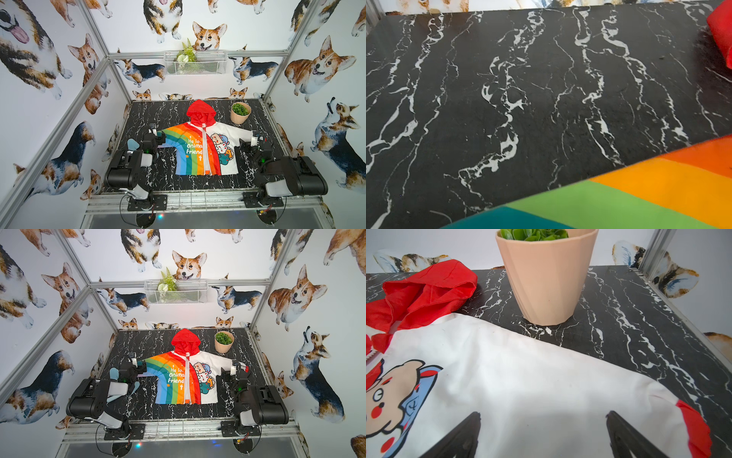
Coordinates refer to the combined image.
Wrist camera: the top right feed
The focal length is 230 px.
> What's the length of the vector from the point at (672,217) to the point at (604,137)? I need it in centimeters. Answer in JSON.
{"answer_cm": 7.7}
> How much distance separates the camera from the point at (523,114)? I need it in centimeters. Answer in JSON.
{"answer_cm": 23.3}
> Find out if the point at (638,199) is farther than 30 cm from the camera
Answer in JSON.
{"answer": false}
